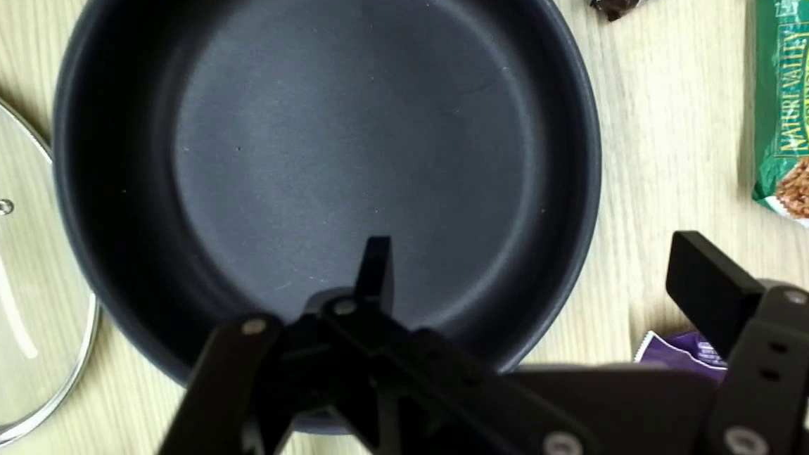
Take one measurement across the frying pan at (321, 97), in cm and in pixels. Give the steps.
Physical span ≈ 27.8 cm
Edge pixels: (55, 165), (599, 165)
Apparent span = 599 - 55 = 544 px
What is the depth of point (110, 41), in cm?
26.8
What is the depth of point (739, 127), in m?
0.286
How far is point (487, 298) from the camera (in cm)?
30.7
